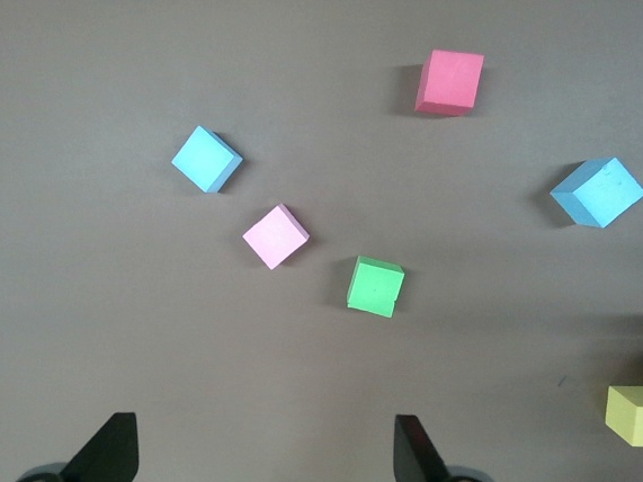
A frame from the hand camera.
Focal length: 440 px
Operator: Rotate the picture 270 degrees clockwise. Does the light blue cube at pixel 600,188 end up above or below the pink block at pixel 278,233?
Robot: above
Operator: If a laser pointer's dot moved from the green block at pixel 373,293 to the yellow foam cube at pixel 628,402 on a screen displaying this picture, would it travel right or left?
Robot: right
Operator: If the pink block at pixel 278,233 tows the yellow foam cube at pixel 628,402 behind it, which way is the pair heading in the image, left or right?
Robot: left
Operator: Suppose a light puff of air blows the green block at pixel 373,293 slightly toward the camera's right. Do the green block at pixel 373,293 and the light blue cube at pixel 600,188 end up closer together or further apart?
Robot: closer together
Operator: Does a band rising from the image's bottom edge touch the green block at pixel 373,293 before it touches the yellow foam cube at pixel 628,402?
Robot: no
